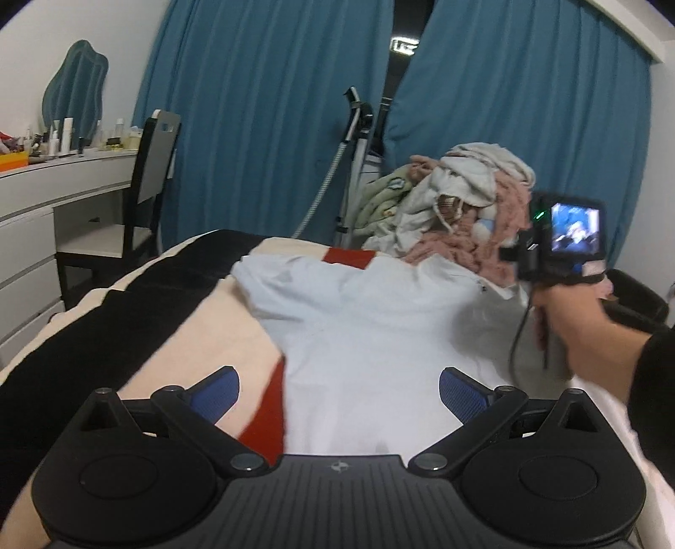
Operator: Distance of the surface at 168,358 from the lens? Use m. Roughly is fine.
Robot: That's 0.28m.
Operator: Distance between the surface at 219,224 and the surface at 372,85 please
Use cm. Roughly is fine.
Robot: Estimated: 113cm.
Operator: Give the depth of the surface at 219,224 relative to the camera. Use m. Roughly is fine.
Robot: Around 1.68m.
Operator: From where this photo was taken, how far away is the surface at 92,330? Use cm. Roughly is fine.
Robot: 25cm or so.
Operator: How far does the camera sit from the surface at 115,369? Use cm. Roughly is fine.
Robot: About 23cm.
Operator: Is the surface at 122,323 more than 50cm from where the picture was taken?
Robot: no
